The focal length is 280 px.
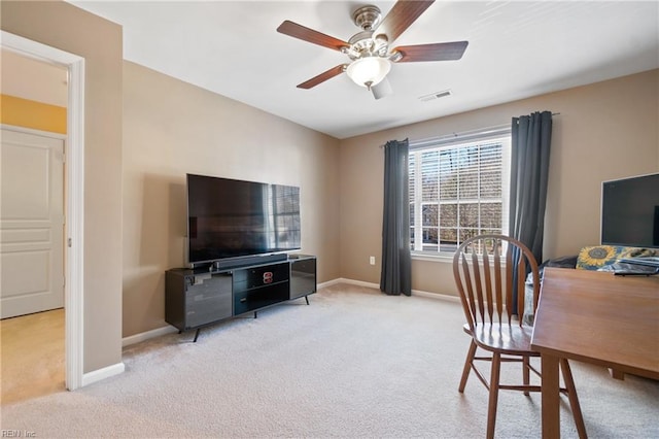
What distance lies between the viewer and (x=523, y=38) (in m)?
2.15

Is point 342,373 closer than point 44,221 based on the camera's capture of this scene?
Yes

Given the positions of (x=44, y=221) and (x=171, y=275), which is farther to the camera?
(x=44, y=221)

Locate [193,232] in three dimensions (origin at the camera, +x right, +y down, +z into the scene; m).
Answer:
(-1.25, 0.12, 2.58)

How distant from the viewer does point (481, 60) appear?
2.45m

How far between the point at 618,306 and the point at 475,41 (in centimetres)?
203

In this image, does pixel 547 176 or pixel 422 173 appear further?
pixel 422 173

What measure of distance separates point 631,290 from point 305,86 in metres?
2.44

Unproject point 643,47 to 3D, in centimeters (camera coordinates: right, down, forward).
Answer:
(250, -137, 225)

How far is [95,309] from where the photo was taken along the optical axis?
6.17ft

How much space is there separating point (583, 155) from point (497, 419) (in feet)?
9.17

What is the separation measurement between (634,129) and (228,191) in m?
3.96

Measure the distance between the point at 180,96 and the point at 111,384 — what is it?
2499mm

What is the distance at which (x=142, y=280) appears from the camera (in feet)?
8.31

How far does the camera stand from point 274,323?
2949 mm

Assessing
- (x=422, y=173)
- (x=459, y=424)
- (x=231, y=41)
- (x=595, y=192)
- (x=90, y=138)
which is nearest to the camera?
(x=459, y=424)

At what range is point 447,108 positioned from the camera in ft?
11.6

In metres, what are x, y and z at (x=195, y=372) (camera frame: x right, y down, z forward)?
(-0.95, 1.09, 2.00)

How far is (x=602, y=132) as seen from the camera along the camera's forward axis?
9.22 ft

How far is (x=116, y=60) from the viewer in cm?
198

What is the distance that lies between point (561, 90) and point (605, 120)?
52 cm

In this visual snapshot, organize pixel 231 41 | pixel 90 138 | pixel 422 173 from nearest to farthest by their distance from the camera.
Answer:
pixel 90 138
pixel 231 41
pixel 422 173

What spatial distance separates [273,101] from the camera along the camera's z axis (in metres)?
3.31
